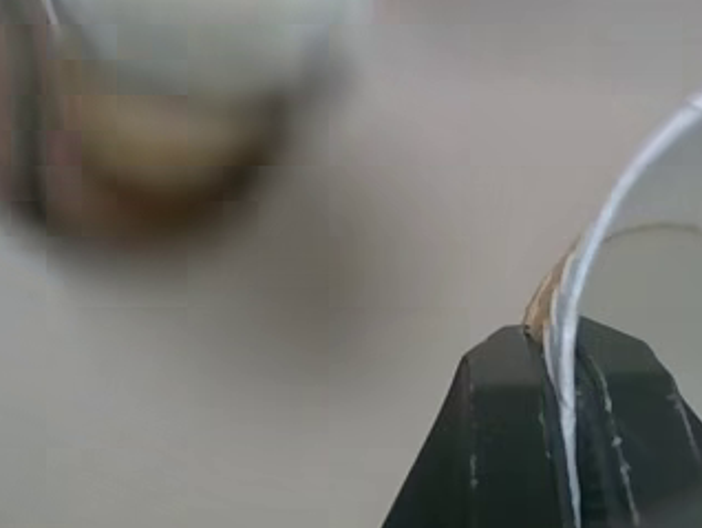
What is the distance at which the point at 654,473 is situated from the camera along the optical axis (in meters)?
0.062

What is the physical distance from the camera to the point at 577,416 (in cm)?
7.0

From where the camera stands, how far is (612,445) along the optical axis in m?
0.065

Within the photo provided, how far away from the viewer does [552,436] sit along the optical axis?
68 millimetres
